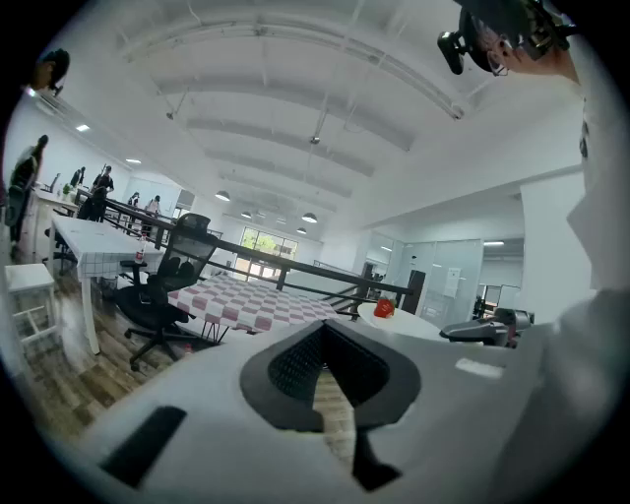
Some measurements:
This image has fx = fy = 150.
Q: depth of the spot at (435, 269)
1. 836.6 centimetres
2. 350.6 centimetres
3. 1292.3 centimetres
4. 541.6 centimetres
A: 2
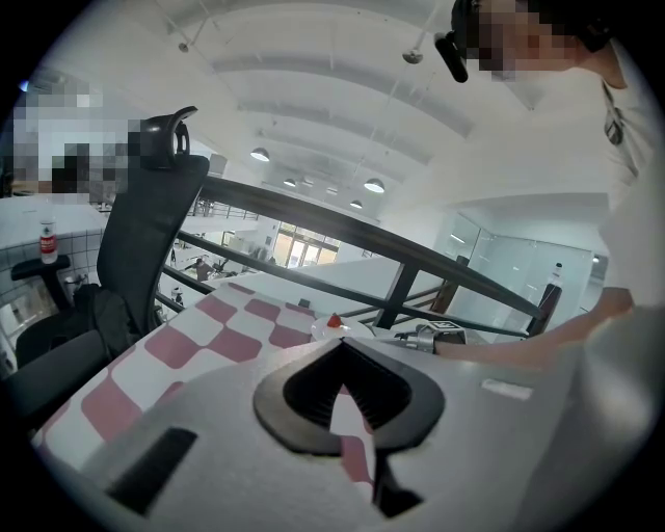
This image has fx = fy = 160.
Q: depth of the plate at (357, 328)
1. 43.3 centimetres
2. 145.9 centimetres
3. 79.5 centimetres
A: 1
